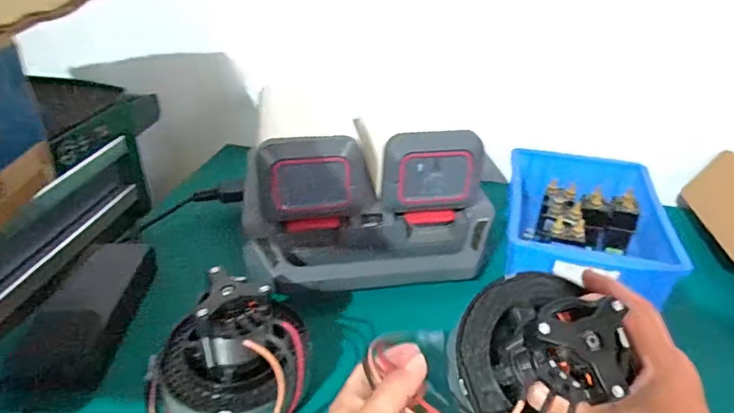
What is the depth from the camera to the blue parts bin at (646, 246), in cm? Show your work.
Edges: (505, 265), (693, 265)
Physical size across the view ≈ 22.9 cm
Size in the image = 693 - 505 = 188 px
Focal length ≈ 500 px
Depth = focal length × physical size / size in the image = 500 × 22.9 / 188 = 60.9 cm
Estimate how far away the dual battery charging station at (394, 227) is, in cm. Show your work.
Edges: (241, 218), (494, 208)
Physical size across the view ≈ 27.3 cm
Size in the image = √((494 - 241)² + (218 - 208)²) = 253 px
Depth = focal length × physical size / size in the image = 500 × 27.3 / 253 = 54.0 cm
